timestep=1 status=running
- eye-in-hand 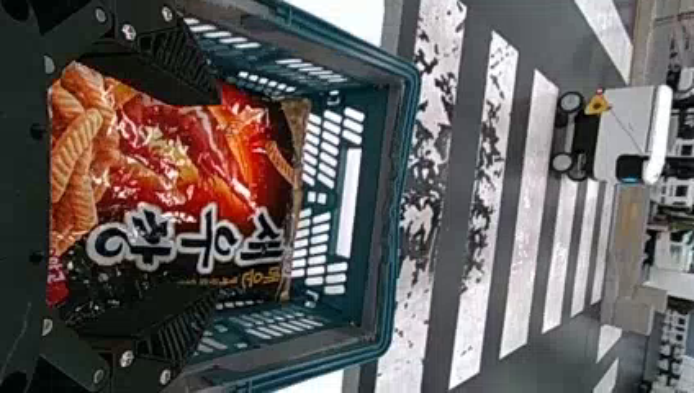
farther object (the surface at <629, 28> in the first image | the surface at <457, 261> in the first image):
The surface at <629, 28> in the first image.
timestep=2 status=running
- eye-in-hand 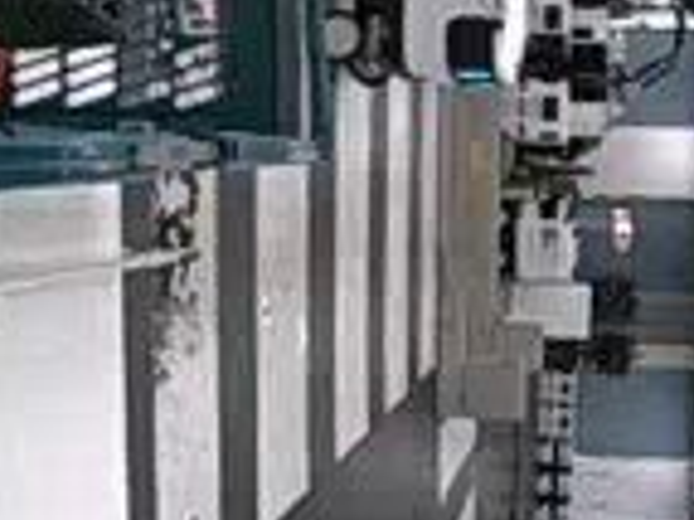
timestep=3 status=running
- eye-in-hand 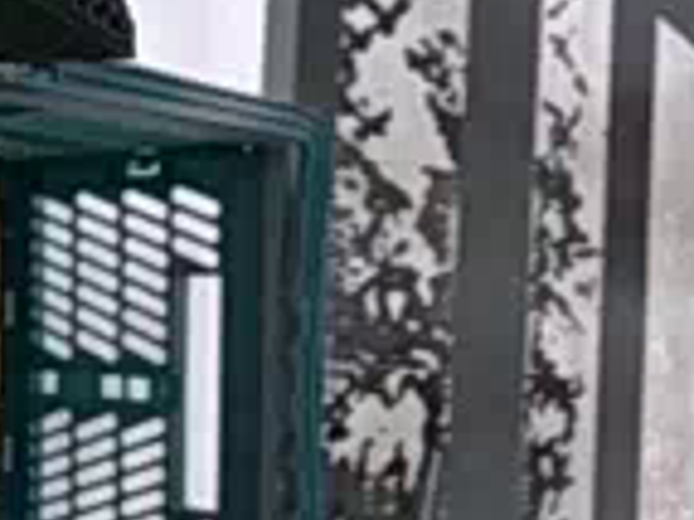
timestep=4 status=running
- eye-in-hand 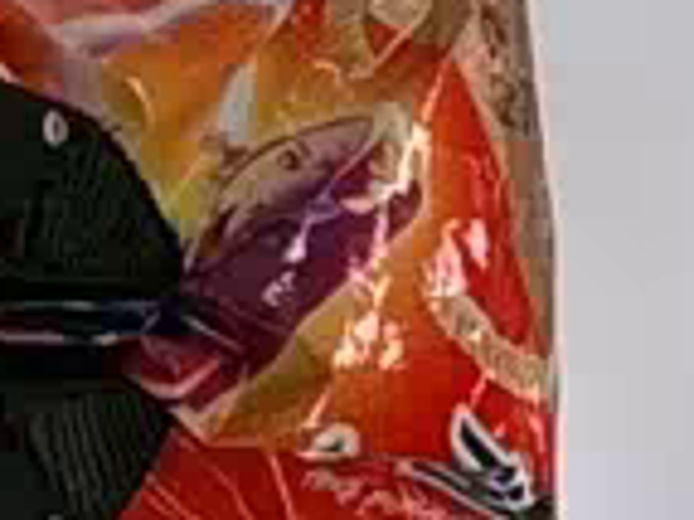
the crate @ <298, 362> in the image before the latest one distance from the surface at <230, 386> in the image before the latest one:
3 cm.
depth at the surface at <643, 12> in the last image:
40 cm.
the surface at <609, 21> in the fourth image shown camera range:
39 cm.
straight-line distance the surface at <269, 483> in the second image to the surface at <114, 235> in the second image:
280 cm.
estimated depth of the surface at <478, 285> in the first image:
235 cm.
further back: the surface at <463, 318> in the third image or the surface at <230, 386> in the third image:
The surface at <463, 318> in the third image.
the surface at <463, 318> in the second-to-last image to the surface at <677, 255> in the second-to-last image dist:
130 cm.
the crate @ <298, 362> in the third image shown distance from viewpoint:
37 cm.
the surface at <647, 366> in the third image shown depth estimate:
300 cm.
